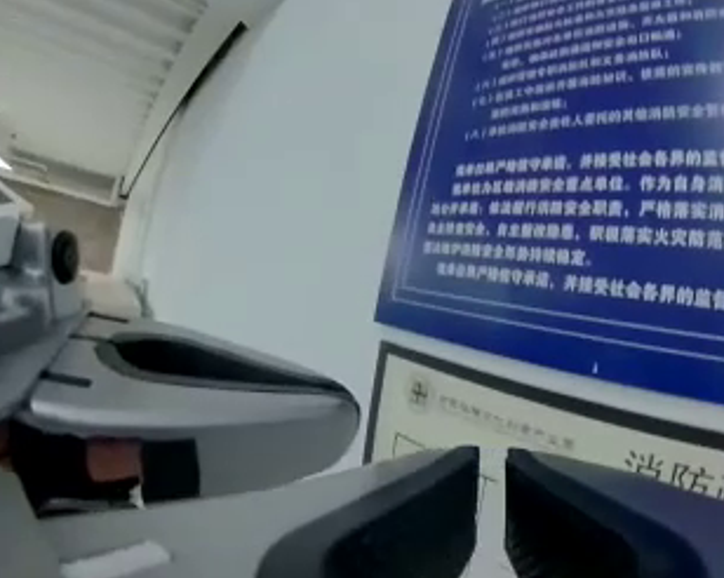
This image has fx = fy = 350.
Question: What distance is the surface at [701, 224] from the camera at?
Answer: 0.084m.

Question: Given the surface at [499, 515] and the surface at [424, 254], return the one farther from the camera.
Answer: The surface at [424, 254].

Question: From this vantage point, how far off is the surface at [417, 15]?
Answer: 0.252m.

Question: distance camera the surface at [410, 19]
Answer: 0.259m.

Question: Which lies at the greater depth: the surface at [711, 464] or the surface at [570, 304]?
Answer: The surface at [570, 304].

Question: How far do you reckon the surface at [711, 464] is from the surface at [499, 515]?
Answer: 0.097m.

